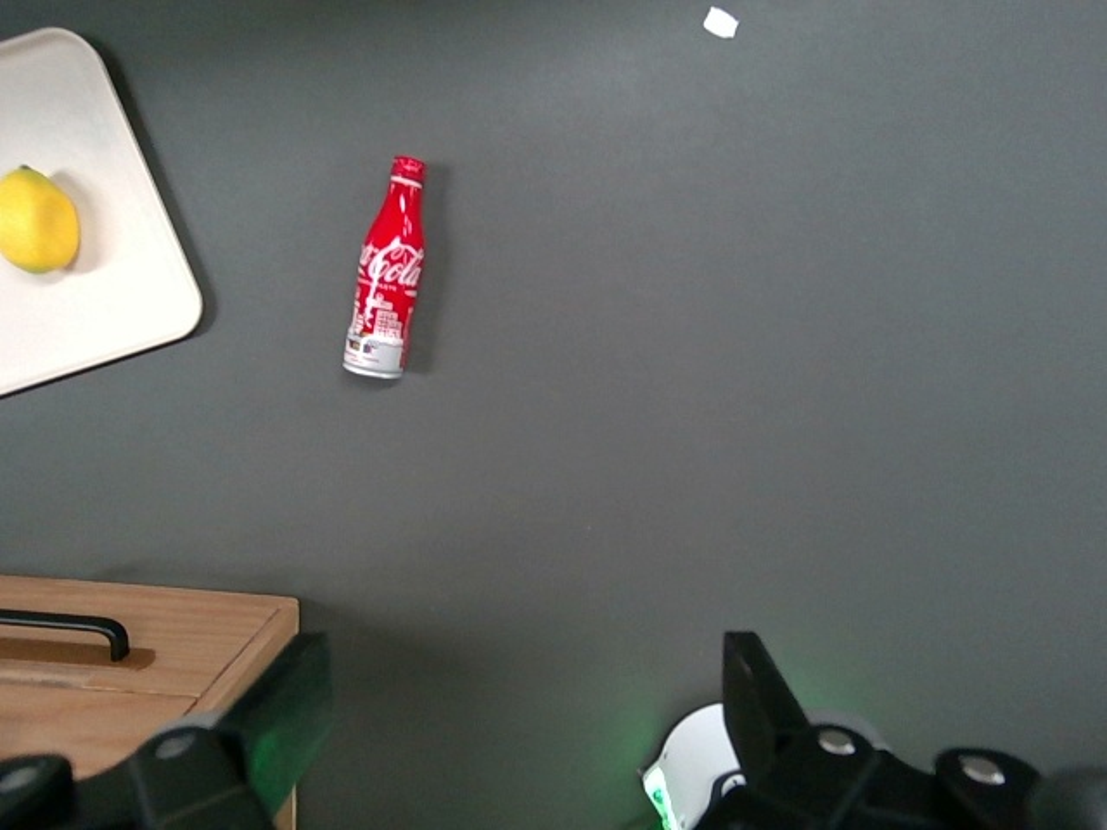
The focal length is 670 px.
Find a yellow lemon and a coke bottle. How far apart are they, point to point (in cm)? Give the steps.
Yellow lemon: at (35, 218), depth ≈ 51.6 cm
Coke bottle: at (390, 267), depth ≈ 53.9 cm
Difference across the image ≈ 27.4 cm
Depth difference = 53.9 - 51.6 = 2.3 cm
Total distance = √(difference across the image² + depth difference²) = √(27.4² + 2.3²) = 27.5 cm
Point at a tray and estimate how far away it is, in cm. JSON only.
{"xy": [87, 312], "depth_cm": 56.2}
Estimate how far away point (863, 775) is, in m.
0.09
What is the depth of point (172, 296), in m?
0.56
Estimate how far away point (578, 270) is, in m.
0.57
